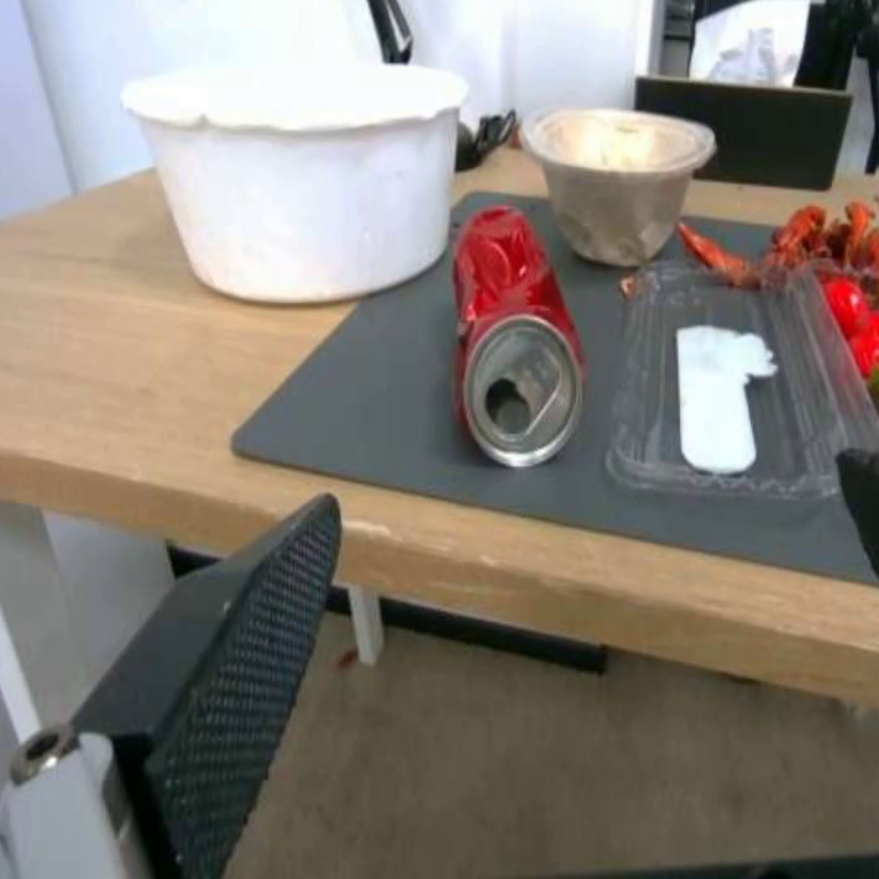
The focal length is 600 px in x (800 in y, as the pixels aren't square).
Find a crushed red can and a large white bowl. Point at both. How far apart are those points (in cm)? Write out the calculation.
Crushed red can: pixel (521, 361), depth ≈ 26.5 cm
Large white bowl: pixel (307, 182), depth ≈ 35.9 cm
Difference in the image plane ≈ 15.7 cm
Depth difference = 35.9 - 26.5 = 9.4 cm
Straight-line distance = √(difference in the image plane² + depth difference²) = √(15.7² + 9.4²) = 18.3 cm
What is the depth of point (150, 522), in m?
0.28
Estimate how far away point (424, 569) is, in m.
0.25
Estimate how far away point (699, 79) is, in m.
0.69
